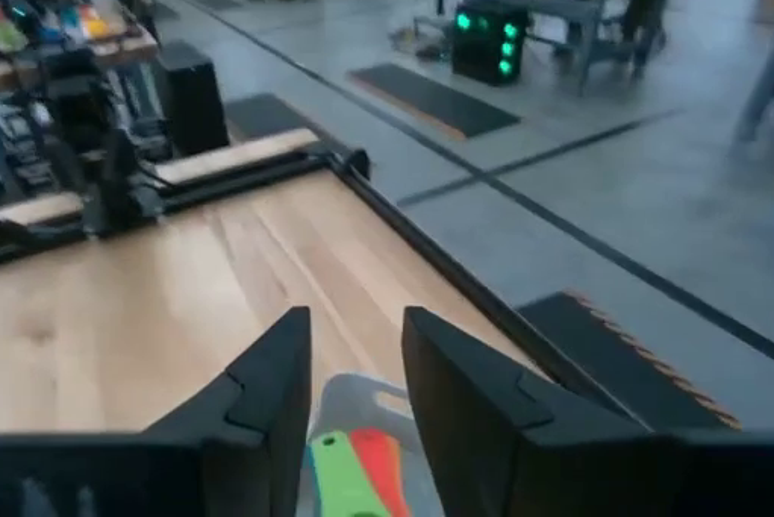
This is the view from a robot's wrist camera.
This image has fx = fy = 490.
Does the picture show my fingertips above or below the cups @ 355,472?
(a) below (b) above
b
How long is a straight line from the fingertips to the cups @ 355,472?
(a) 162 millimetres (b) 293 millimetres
b
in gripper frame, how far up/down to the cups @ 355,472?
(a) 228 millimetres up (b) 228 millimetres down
b
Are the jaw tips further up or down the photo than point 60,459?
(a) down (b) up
b
